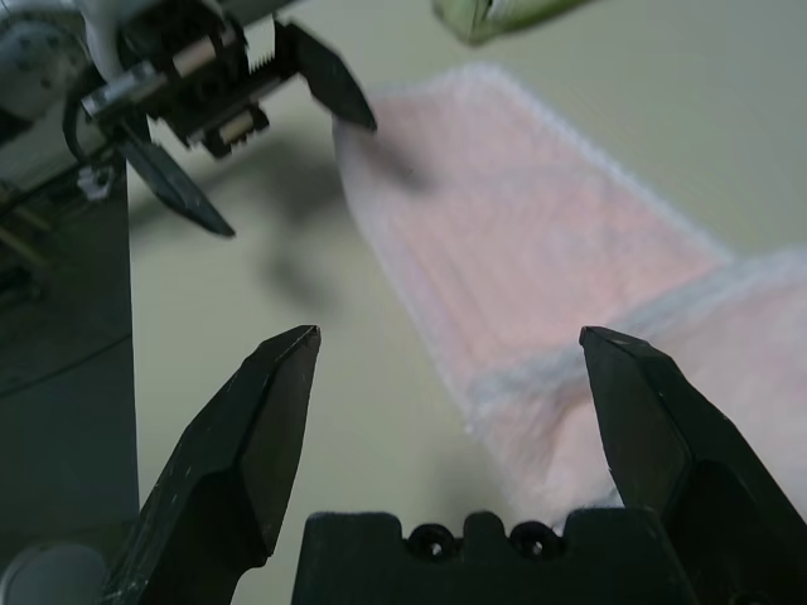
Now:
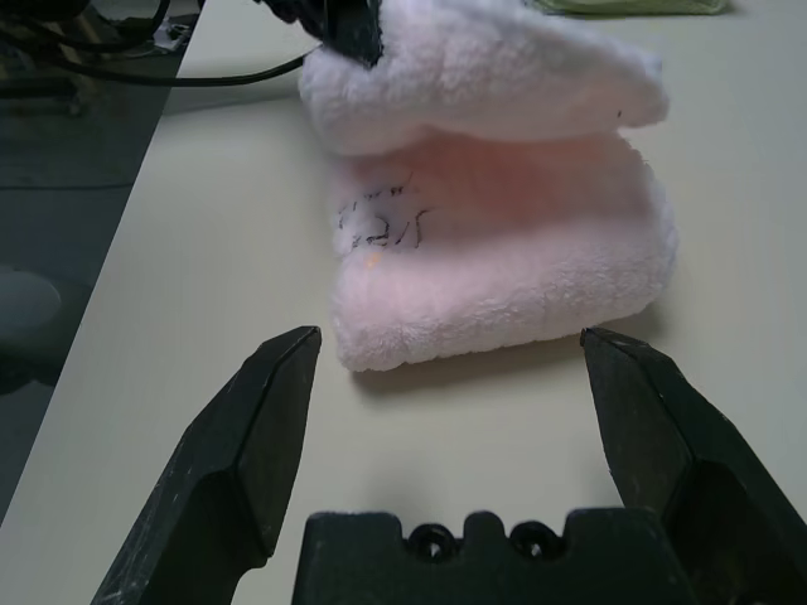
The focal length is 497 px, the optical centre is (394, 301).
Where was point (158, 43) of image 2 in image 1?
[90, 195]
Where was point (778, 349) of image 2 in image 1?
out of view
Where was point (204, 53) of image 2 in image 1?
[187, 263]
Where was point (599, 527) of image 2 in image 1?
on the gripper
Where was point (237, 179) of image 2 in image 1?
[320, 445]
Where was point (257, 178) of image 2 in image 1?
[343, 433]
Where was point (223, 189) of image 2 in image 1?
[311, 469]
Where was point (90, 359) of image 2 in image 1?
out of view
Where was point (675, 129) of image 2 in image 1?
[792, 158]
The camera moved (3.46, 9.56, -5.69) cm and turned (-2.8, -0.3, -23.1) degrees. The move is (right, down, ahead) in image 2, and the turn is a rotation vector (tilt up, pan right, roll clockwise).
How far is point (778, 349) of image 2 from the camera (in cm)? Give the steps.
Match in image 1: out of view, so can't triangulate
Estimated depth ~ 17.8 cm
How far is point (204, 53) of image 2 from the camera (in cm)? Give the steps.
Match in image 1: (187, 263)
Lens distortion: small
With the camera's turn undone = (187, 263) rotated by (2.8, 0.3, 23.1) degrees = (225, 161)
Shift in y = 161 - 53 = 108 px
Pixels from centre = 161 - 301 = -140 px
Depth = (focal length * move down - pixels from centre * move ahead) / shift = (497 * 9.56 - (-140) * (-5.69)) / 108 = (4751.32 - 796.6) / 108 = 3954.72 / 108 = 36.6 cm
